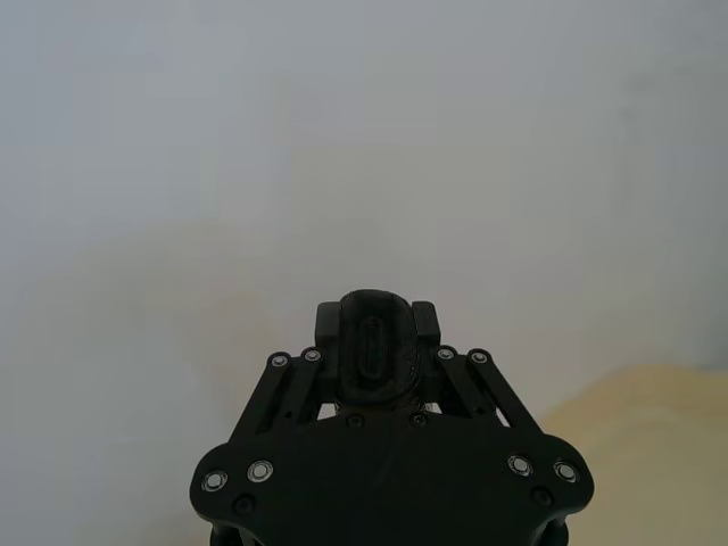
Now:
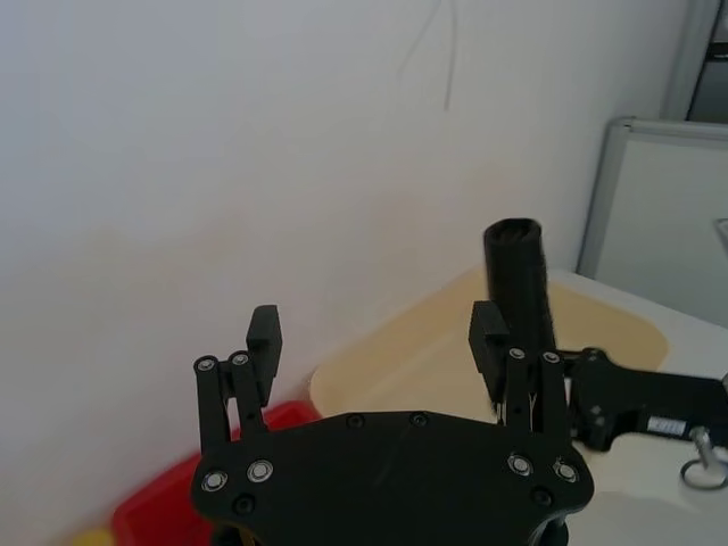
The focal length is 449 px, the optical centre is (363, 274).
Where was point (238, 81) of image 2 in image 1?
[524, 182]
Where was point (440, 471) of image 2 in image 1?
on the gripper
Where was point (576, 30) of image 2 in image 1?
out of view
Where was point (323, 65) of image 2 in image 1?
[589, 167]
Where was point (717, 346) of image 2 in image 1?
out of view
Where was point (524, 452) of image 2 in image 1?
on the gripper
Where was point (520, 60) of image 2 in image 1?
out of view
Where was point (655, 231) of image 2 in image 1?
out of view
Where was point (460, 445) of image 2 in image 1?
on the gripper
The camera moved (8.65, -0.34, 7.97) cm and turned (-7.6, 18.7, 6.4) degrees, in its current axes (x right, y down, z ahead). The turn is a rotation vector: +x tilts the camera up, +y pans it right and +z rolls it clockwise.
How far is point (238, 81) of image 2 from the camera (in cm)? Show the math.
Match in image 1: (524, 182)
Lens distortion: small
With the camera's turn undone = (524, 182) rotated by (7.6, -18.7, -6.4) degrees = (360, 115)
Shift in x = 360 − 238 = 122 px
Pixels from centre = 360 − 363 = -3 px
Depth = (focal length × move right − pixels from centre × move ahead) ÷ shift = (449 × 8.65 − (-3) × 7.97) ÷ 122 = (3883.85 − (-23.91)) ÷ 122 = 3907.76 ÷ 122 = 32.0 cm
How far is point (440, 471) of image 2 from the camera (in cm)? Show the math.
Match in image 1: it moves with the camera, so can't triangulate
Depth ≈ 10.6 cm
